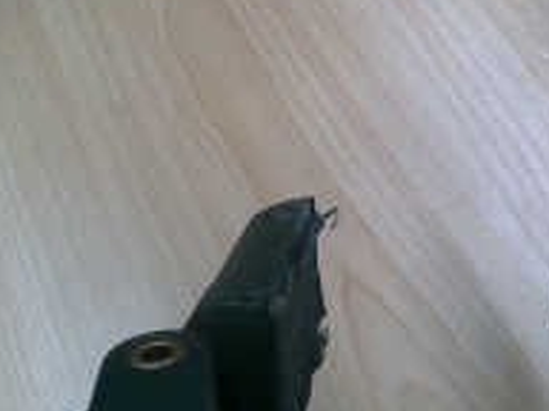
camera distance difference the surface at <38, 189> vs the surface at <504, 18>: 3.0 cm
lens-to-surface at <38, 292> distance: 19.1 cm
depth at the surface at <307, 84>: 18.8 cm
